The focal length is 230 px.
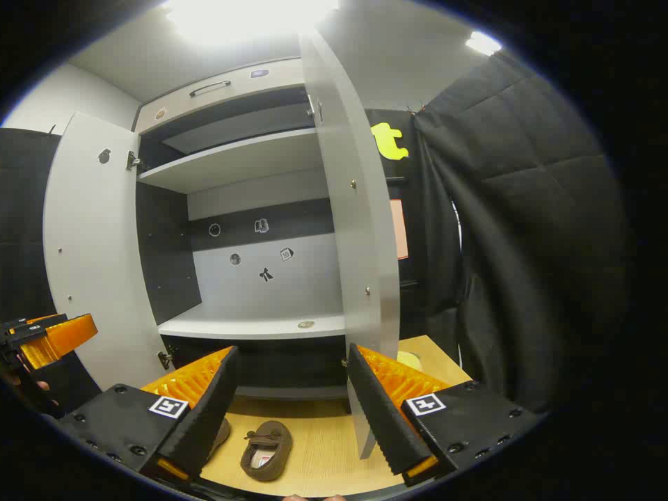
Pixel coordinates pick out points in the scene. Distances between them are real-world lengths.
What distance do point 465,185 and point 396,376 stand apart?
1024mm

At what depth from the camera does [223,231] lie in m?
0.664

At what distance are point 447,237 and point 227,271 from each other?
97.4cm

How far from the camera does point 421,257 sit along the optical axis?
40.37 inches

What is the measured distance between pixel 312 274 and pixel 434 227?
26.98 inches

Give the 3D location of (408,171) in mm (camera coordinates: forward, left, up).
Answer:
(1020, -390, 446)

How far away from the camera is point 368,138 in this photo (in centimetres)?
13.1

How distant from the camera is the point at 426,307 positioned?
3.337ft

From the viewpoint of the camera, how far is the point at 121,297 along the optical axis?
286 millimetres

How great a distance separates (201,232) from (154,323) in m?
0.392

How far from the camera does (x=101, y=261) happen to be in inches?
9.68

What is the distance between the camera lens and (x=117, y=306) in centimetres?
26.6

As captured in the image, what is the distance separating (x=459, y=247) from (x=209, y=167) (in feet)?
3.532

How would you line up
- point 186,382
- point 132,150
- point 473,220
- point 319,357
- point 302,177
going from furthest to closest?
point 473,220 > point 302,177 > point 319,357 > point 132,150 > point 186,382

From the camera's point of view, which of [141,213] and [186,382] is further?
[141,213]

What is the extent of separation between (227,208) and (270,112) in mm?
381

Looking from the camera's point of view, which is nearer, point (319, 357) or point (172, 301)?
point (172, 301)

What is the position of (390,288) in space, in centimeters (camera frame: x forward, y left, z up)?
(13.6, -3.6, -2.7)

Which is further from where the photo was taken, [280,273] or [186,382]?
[280,273]

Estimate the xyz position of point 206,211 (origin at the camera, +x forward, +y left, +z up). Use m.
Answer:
(0.653, 0.427, 0.157)

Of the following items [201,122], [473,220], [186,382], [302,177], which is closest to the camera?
[186,382]

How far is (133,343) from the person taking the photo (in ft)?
0.922

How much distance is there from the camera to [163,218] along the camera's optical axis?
0.496m
